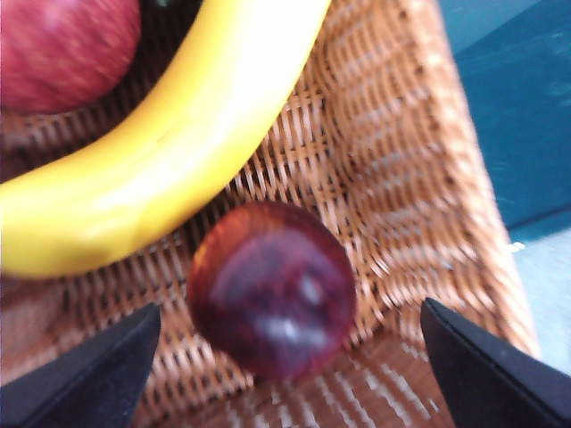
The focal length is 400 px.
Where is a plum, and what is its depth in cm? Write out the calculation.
Pixel: (272, 290)
Edge pixels: (202, 241), (344, 338)
Span in the image = √((344 − 202)² + (338 − 241)²) = 172 px
True span ≈ 5.6 cm
Distance from the camera = focal length × true span / span in the image = 400 × 5.6 / 172 = 13.0 cm
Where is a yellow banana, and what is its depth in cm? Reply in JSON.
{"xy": [169, 152], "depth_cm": 13.6}
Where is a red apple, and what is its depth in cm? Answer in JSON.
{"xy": [62, 49], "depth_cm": 11.6}
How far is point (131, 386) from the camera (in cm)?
10.5
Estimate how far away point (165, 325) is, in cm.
17.5
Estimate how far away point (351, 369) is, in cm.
17.6
